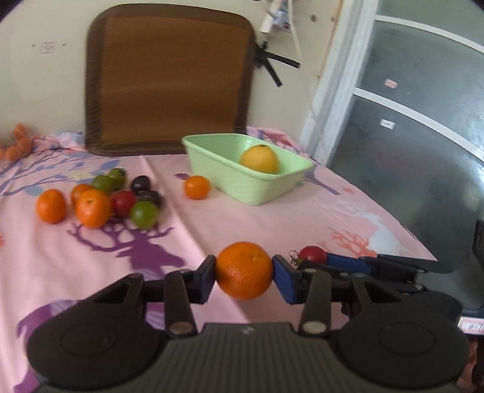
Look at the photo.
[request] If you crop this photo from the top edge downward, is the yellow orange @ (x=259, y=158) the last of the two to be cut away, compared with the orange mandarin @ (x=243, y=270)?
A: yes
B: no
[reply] B: no
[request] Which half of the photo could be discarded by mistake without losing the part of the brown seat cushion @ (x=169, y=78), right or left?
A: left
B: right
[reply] B: right
